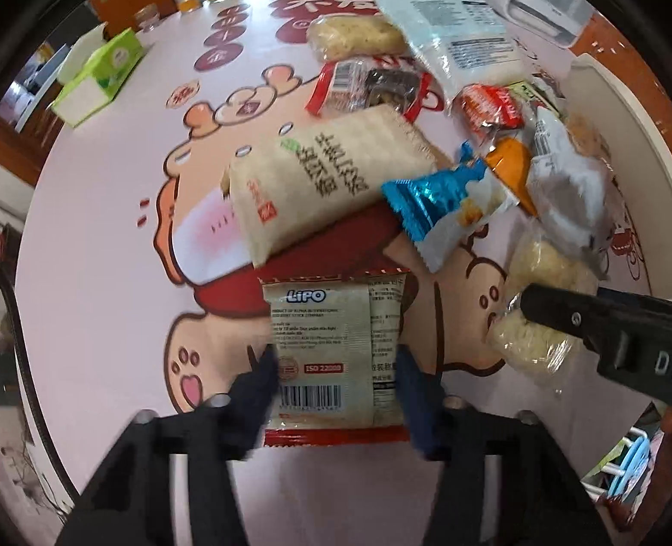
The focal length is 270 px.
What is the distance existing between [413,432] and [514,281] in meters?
0.10

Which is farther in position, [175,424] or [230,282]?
[230,282]

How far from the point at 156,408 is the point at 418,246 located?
17.4cm

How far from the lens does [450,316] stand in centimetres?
12.8

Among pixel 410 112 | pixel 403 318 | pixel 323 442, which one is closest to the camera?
pixel 323 442

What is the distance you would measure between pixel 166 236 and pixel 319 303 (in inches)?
4.21

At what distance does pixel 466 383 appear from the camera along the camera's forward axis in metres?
0.12

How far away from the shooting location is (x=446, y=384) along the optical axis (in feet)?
0.39

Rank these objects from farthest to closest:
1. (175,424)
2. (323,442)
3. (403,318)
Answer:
1. (403,318)
2. (323,442)
3. (175,424)

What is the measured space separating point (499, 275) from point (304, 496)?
0.17m

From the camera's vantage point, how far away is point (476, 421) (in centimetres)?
6.3

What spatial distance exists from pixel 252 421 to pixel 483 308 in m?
0.13

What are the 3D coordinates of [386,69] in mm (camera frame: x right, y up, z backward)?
(38, 154, -154)

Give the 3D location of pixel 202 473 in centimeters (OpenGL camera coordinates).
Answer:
(-3.2, -4.8, -4.4)

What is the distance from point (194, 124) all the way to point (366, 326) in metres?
0.19

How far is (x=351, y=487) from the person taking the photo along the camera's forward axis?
0.348 ft

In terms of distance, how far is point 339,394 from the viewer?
108 mm

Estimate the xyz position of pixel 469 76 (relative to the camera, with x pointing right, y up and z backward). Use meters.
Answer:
(0.104, 0.154, -0.144)

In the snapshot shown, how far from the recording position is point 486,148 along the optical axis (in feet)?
0.47

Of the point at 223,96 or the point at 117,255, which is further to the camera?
the point at 223,96

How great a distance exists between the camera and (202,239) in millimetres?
137

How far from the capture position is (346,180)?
0.428 ft

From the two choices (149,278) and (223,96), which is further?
(223,96)
